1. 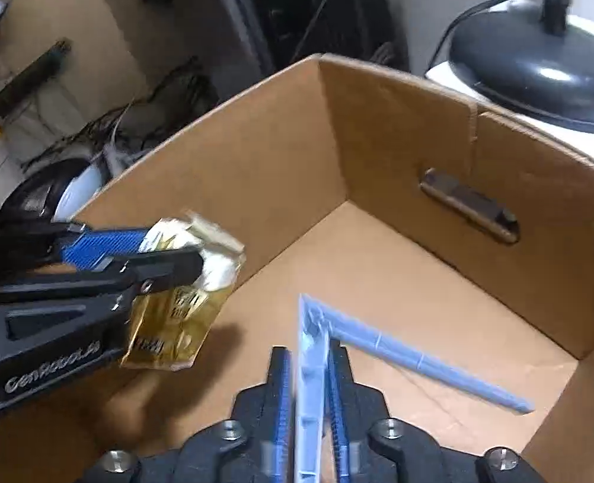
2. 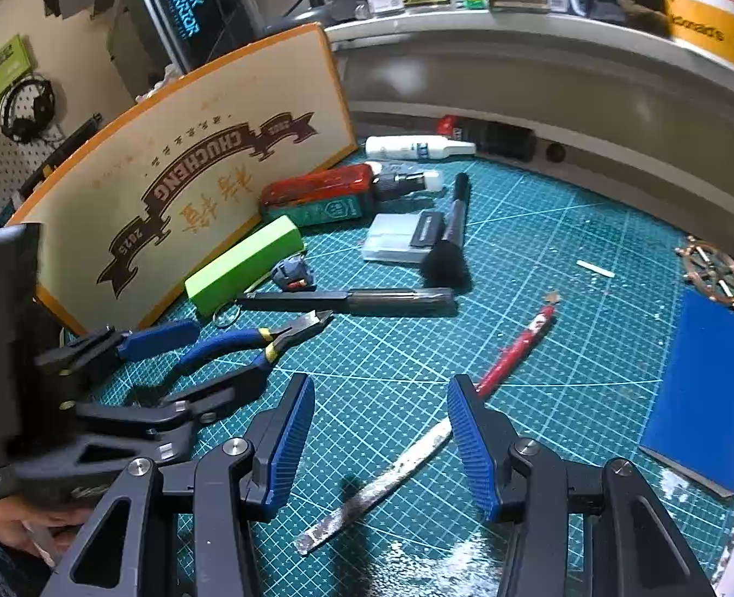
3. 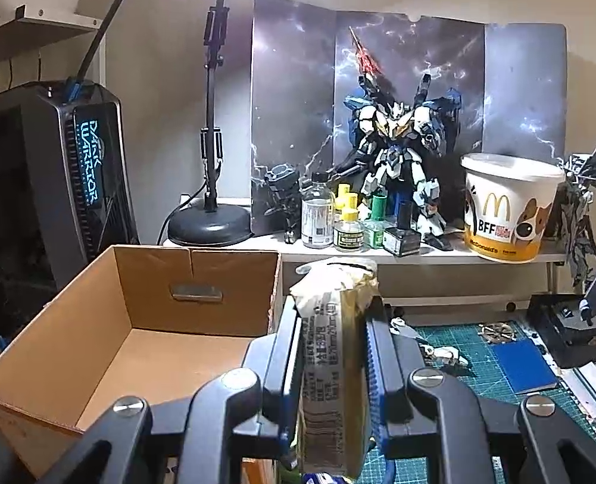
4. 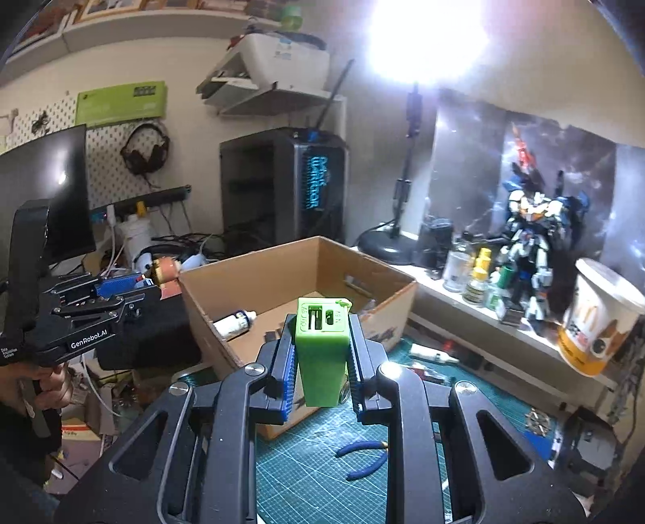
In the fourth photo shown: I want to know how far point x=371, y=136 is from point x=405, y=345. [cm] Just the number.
56.1
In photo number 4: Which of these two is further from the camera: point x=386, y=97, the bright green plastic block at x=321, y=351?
point x=386, y=97
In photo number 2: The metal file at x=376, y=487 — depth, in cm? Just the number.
13.4
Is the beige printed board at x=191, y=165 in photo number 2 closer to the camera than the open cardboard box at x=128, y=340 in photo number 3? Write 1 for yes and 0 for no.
1
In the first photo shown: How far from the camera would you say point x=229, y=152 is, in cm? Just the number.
24.8
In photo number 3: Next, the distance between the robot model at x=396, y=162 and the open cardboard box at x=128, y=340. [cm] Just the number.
51.4
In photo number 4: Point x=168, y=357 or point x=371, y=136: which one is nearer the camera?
point x=168, y=357
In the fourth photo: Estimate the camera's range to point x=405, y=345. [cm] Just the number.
48.3
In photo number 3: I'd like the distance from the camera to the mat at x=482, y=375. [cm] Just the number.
46.9
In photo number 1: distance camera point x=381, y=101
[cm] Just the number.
23.0
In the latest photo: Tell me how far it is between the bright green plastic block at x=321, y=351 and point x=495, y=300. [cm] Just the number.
39.9
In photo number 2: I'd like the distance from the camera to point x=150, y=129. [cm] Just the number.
18.3
